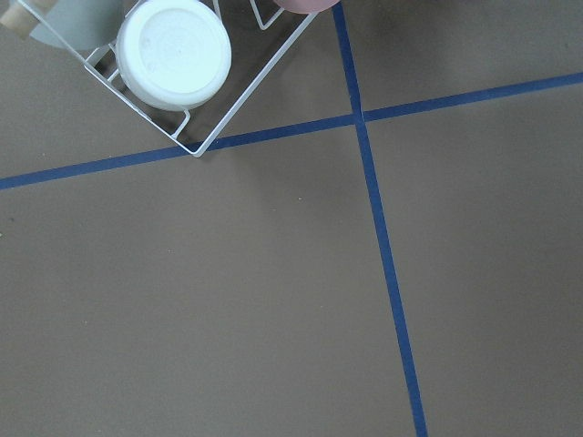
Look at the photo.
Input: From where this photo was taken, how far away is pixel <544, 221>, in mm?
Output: 387 mm
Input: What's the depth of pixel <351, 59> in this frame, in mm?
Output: 393 mm
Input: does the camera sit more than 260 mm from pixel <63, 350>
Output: yes
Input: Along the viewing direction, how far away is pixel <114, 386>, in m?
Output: 0.381 m
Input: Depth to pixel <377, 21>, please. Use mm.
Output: 395 mm
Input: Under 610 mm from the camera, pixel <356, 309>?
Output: yes
